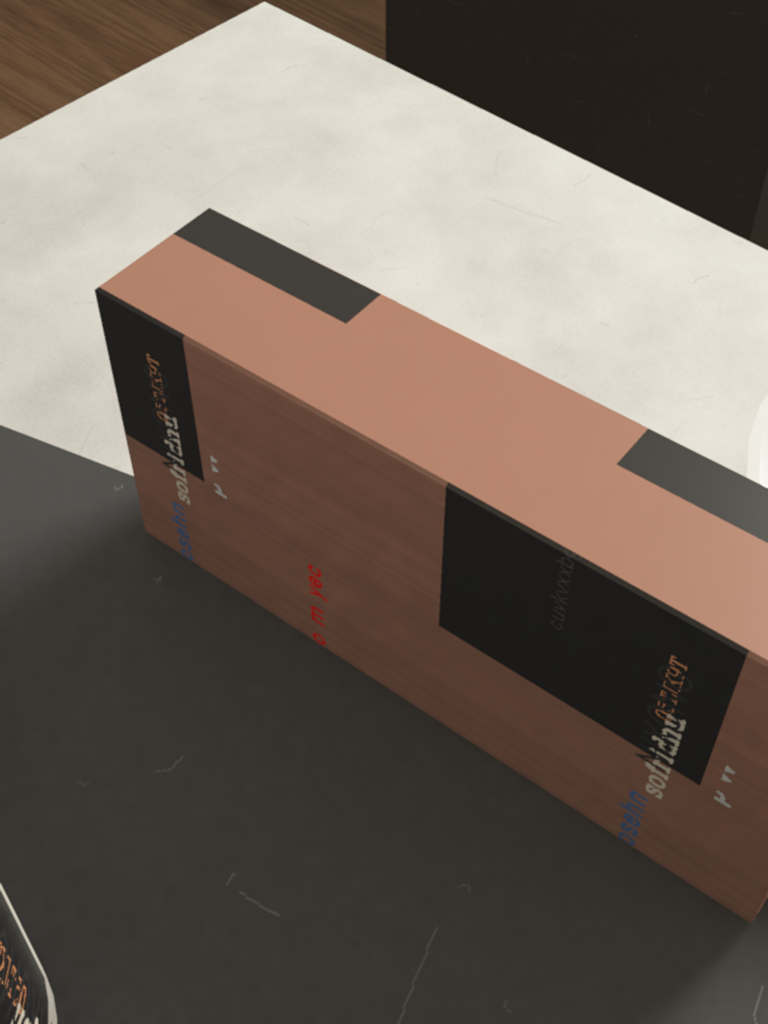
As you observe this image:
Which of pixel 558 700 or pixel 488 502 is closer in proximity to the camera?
pixel 488 502

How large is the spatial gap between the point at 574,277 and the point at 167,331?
187 millimetres

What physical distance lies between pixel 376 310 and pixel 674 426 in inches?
5.26

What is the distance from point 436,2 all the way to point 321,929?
1479mm

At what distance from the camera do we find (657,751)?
0.909 feet

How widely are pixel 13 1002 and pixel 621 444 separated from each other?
0.156 m

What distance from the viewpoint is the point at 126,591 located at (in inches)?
14.07

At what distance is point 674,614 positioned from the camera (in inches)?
9.65

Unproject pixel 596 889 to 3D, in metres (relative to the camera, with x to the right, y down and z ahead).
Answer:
(0.048, 0.085, 0.302)

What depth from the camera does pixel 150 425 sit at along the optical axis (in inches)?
12.95

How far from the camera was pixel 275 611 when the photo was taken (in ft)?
1.148

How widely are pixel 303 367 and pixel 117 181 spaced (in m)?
0.223

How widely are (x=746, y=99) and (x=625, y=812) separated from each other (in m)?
1.223

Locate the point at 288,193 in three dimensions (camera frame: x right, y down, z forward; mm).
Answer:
(-34, -112, 472)

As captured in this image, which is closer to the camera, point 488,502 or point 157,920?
point 488,502

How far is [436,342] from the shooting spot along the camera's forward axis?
292 millimetres

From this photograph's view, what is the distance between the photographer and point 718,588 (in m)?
0.248

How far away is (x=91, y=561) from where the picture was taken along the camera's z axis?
36.4 cm

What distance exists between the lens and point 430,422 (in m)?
0.276

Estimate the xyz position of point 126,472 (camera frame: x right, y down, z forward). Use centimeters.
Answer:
(-7.4, -1.1, 38.6)
